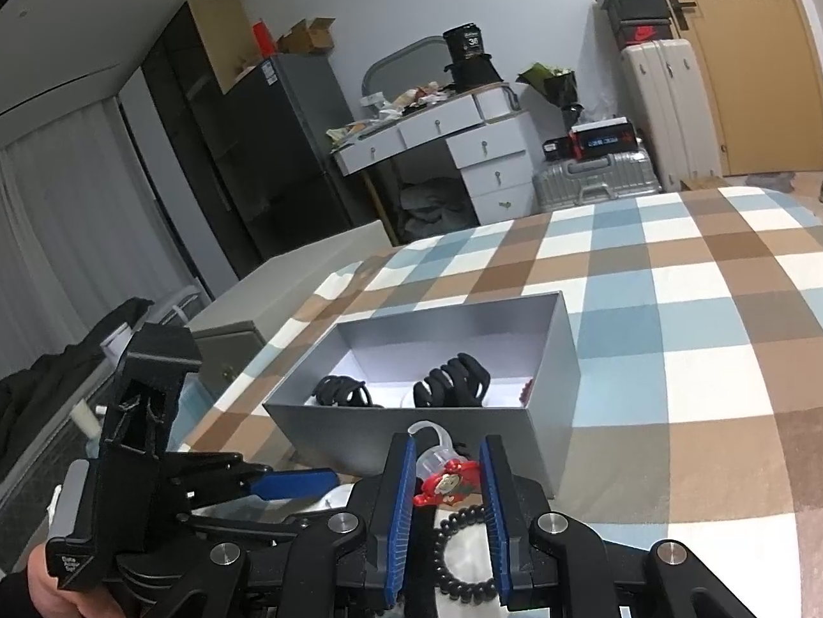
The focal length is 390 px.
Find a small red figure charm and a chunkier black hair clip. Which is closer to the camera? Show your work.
Small red figure charm: pixel (457, 481), depth ≈ 11.6 cm
Chunkier black hair clip: pixel (461, 383), depth ≈ 22.5 cm
Compare the depths: 11.6 < 22.5
Closer: small red figure charm
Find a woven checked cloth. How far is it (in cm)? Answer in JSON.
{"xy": [762, 406], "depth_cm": 16.5}
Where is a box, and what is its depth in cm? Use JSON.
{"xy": [521, 340], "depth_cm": 24.7}
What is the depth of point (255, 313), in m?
0.540
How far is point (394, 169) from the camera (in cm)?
217.7
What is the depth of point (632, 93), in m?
1.354
